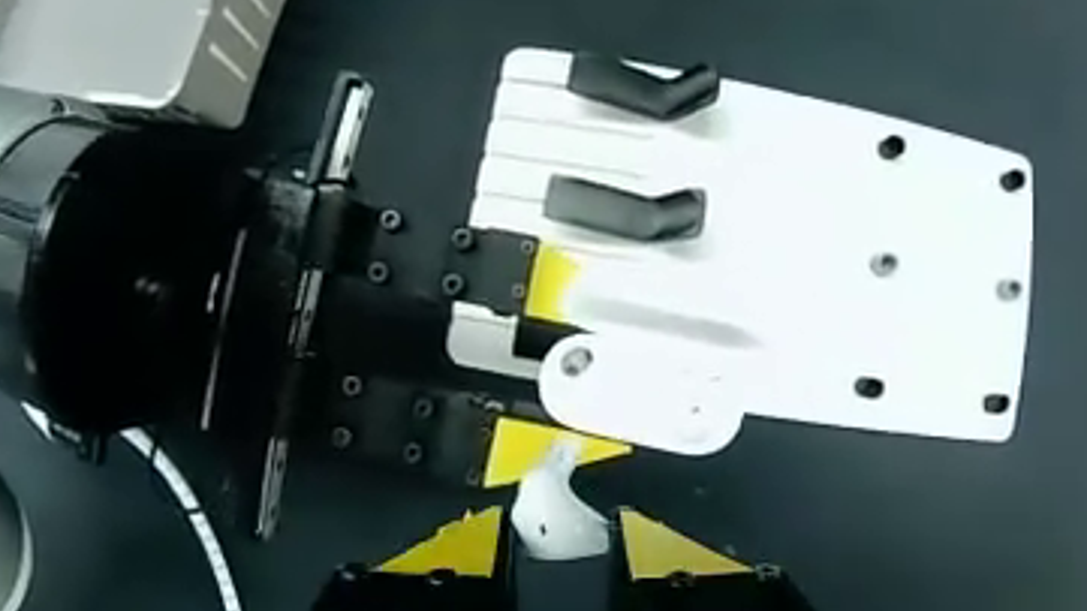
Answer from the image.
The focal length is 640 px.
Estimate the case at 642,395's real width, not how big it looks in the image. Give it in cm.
About 2.4 cm.

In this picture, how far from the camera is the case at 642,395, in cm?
Looks like 14.8 cm.

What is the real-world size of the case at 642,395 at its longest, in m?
I'd guess 0.050 m.

